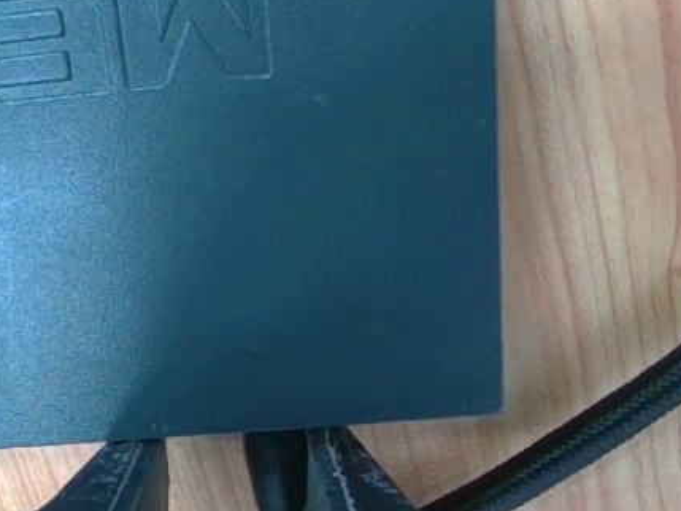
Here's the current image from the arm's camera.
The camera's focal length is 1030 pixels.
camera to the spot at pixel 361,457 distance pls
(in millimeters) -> 128
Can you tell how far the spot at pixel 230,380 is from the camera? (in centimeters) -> 12.5
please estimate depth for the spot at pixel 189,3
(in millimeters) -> 112
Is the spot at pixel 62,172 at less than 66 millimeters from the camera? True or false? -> False
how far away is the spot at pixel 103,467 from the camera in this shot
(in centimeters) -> 12.0
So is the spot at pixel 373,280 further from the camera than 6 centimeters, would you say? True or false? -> True
